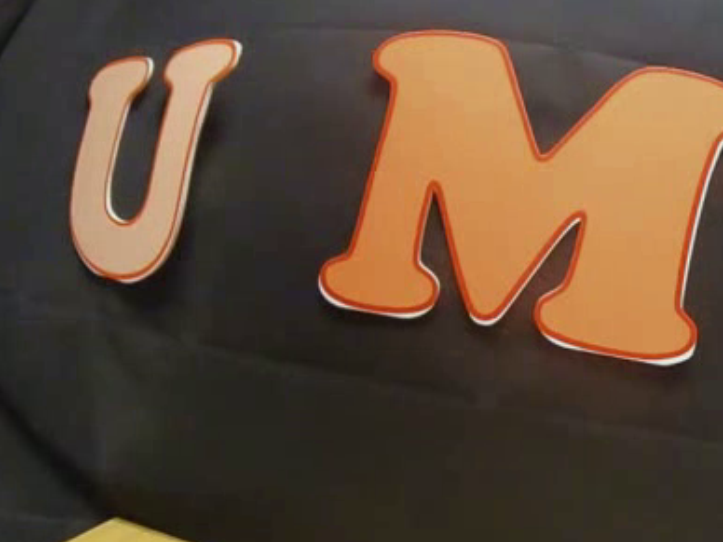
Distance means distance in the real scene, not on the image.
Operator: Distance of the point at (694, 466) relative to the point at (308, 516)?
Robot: 41.0 centimeters.
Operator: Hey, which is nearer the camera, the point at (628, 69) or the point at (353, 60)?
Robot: The point at (628, 69).
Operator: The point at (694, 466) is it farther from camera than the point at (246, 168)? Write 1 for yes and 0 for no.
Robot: 0
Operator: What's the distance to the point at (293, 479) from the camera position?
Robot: 61.9 centimeters.
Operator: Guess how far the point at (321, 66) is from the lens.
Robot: 59.3 centimeters.
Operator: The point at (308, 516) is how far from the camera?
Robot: 61.8 centimeters.
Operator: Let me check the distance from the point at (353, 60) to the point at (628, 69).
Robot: 25.7 centimeters.
